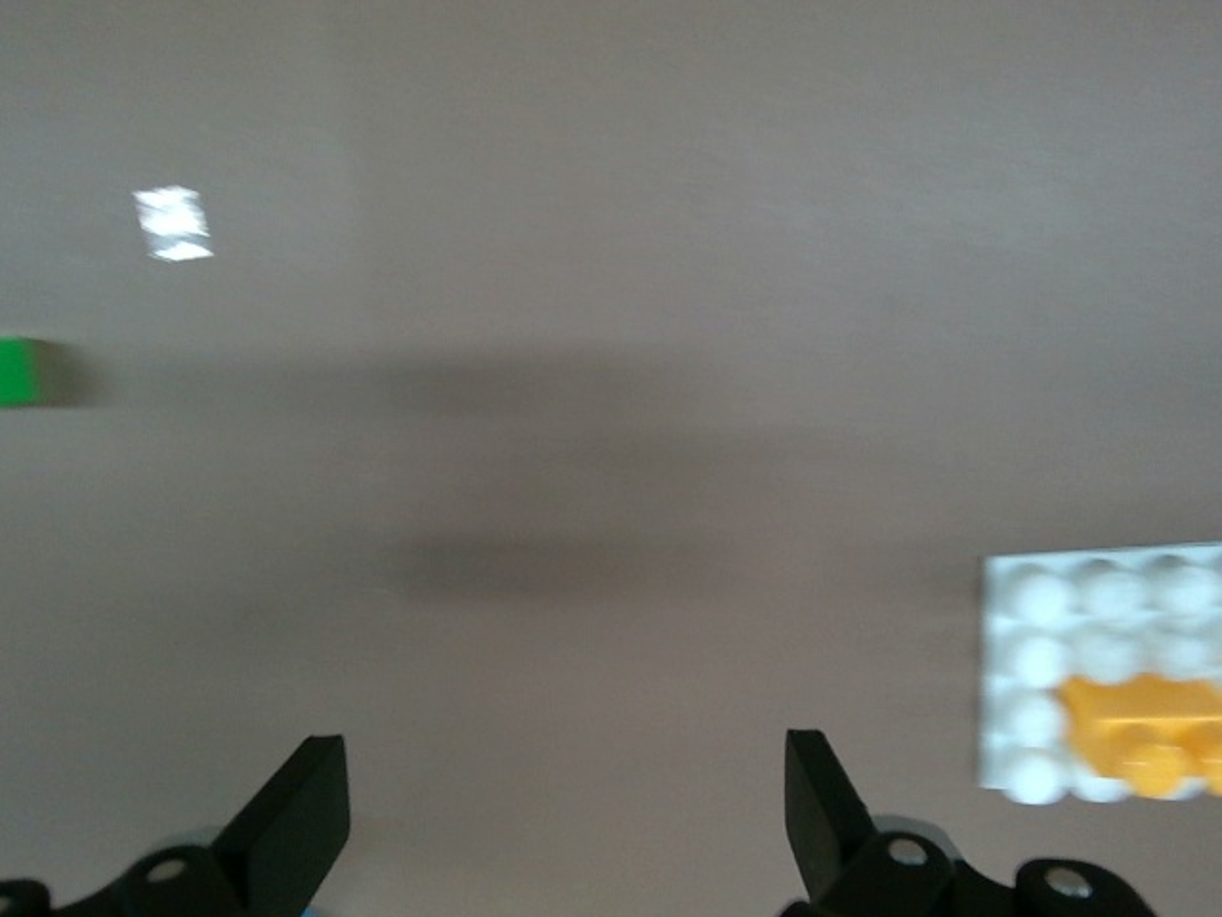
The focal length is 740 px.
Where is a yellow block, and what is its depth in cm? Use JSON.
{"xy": [1144, 719], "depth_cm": 33.4}
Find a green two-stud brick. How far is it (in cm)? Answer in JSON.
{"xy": [20, 373], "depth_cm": 35.9}
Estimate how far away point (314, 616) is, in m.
0.386
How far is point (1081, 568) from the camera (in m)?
0.346
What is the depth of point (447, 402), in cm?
35.4
